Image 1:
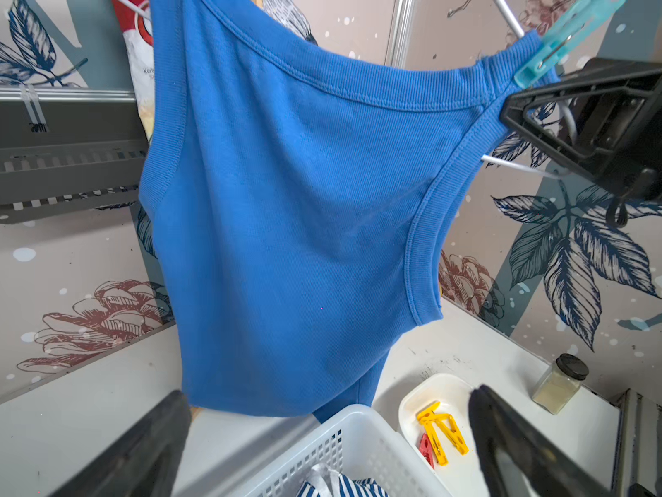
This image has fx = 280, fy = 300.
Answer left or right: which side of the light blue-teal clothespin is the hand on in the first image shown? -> left
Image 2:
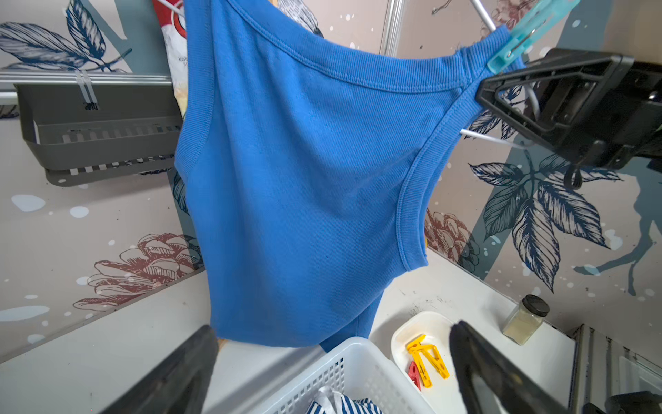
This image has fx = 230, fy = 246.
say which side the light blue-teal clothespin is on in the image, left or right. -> right
